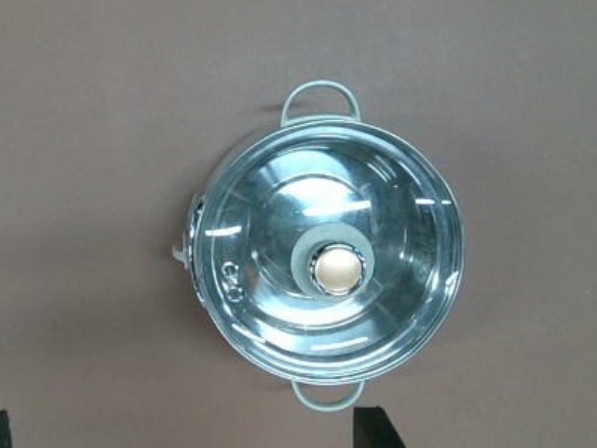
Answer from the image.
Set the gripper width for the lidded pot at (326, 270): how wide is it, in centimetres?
24.8

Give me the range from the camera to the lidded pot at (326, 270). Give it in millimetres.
471

